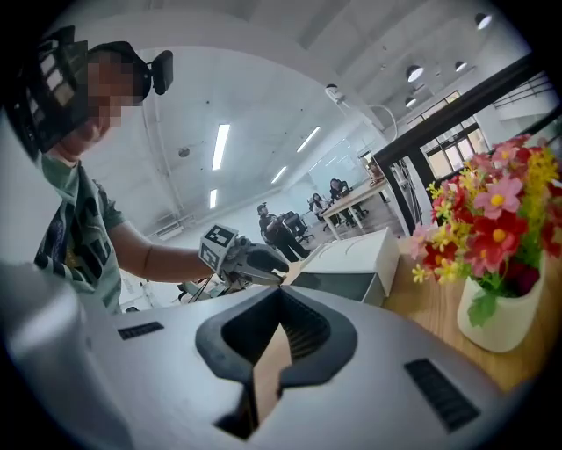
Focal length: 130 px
Is the distance from the camera to the spot at x=375, y=215 greater than the distance to the spot at x=166, y=195? Write 1 for yes and 0 for no.
0
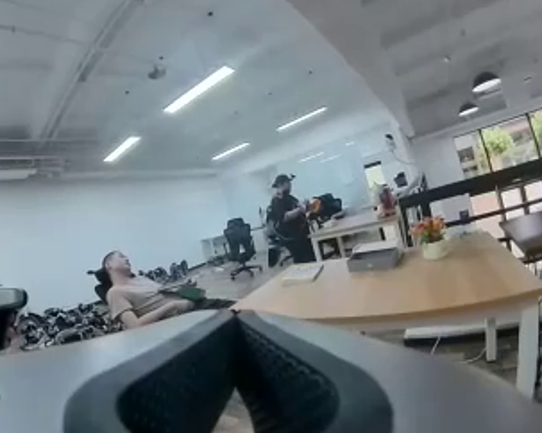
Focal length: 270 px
Is the distance from the camera to the spot at x=122, y=165 greater than the distance to the spot at x=76, y=310? Write 1 for yes and 0 for no.
1
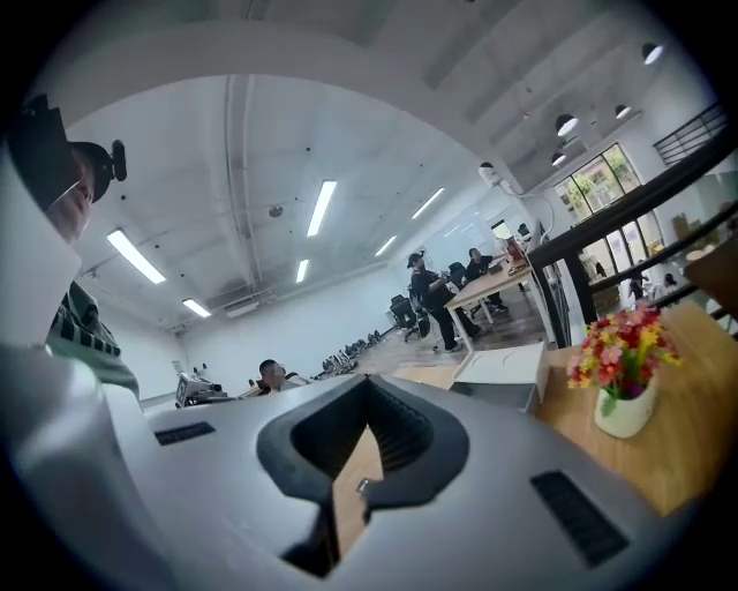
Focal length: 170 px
Is the distance from the camera to the spot at x=498, y=179 greater than the distance to the spot at x=408, y=311? Write 1 for yes and 0 for no.
0
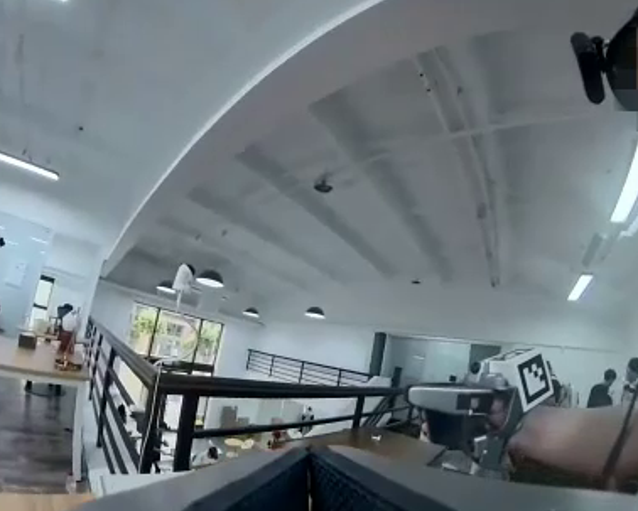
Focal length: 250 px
Is the distance from the camera to the spot at x=235, y=304 greater than the distance to the spot at x=240, y=164? Write 1 for yes and 0 for no.
1
